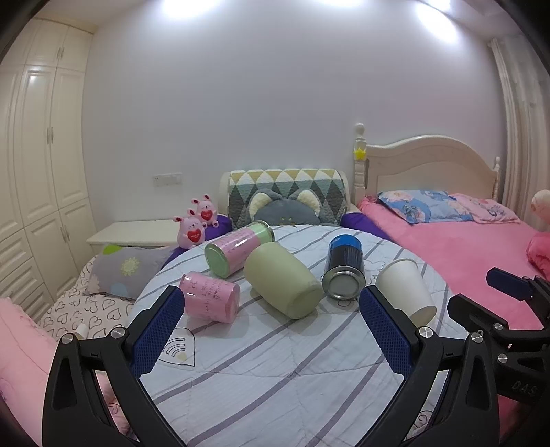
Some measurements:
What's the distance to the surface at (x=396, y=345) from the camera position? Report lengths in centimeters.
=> 6.5 centimeters
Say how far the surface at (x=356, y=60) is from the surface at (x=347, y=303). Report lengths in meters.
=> 1.451 meters
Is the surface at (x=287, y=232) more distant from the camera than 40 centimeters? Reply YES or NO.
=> YES
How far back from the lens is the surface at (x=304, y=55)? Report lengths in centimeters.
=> 100.0 centimeters
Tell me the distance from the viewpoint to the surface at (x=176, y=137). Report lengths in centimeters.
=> 123.5 centimeters
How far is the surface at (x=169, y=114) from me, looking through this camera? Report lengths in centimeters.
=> 117.0 centimeters
